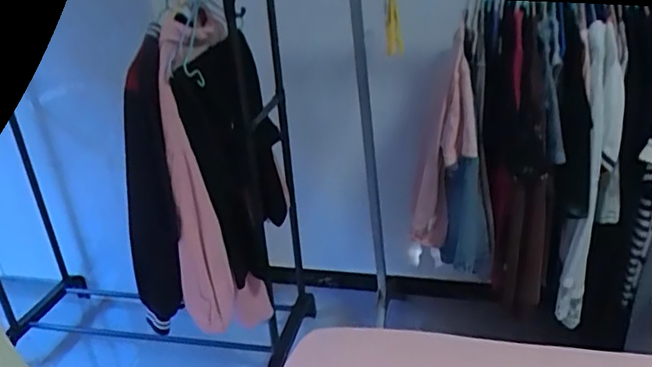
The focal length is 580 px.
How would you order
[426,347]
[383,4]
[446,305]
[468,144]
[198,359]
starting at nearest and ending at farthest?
[426,347] < [468,144] < [383,4] < [198,359] < [446,305]

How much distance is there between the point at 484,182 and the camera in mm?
1334

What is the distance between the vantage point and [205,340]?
1899 mm

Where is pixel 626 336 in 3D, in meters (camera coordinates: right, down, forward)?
(0.737, 0.376, 1.414)

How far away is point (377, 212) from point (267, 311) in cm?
46.4

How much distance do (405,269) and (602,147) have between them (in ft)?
3.480

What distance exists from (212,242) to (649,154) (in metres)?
0.999

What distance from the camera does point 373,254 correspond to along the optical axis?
191.7 cm

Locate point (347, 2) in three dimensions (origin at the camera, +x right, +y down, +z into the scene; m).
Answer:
(0.059, -0.495, 1.580)

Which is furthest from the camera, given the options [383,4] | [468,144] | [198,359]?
[198,359]

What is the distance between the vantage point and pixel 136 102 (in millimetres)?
1220

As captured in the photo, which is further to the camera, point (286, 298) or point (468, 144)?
point (286, 298)

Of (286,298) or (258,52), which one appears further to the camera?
(286,298)

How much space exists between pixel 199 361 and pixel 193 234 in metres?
0.765

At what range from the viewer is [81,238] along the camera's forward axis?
7.316 feet

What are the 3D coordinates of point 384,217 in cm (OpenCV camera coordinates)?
(17.9, 10.3, 175.4)

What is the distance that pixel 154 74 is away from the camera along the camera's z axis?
47.78 inches

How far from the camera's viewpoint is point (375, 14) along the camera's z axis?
59.24 inches

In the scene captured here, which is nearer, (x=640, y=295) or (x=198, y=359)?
(x=640, y=295)

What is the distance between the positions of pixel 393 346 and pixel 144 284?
587 millimetres

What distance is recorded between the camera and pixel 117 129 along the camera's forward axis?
6.854 ft

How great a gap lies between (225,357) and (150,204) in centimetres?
80.9

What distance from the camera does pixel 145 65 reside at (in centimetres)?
120.9
